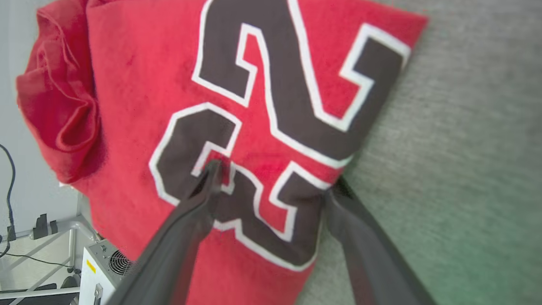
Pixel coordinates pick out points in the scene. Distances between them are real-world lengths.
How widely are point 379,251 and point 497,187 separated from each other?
0.131 feet

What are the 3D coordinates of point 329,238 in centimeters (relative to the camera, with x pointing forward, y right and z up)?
(10.1, 2.5, -3.6)

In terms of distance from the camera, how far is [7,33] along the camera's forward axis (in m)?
0.35

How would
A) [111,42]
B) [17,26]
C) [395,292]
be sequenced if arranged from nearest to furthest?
[395,292]
[111,42]
[17,26]

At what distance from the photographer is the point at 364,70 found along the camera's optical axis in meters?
0.07

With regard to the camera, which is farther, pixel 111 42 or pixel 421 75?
pixel 111 42

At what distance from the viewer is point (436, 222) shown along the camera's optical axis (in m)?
0.08

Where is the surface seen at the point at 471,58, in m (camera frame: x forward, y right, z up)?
(0.067, 0.057, 0.027)

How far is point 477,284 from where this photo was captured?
0.07m

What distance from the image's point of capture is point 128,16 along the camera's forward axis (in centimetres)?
12.6

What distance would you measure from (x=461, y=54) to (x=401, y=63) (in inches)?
0.64

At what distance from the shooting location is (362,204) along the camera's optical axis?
83mm

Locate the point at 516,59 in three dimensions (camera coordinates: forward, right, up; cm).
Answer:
(6.2, 6.6, 2.5)

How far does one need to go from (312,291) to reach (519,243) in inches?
3.09

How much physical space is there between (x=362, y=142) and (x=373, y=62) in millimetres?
27

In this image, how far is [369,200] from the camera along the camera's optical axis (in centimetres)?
8.9

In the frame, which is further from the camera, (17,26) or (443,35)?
(17,26)

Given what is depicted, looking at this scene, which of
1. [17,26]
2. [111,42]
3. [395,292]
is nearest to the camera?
[395,292]

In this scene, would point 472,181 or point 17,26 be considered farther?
point 17,26

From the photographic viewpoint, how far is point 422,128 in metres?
0.08

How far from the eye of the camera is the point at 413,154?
0.258 feet

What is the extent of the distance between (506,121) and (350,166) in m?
0.05

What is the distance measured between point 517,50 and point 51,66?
209 millimetres
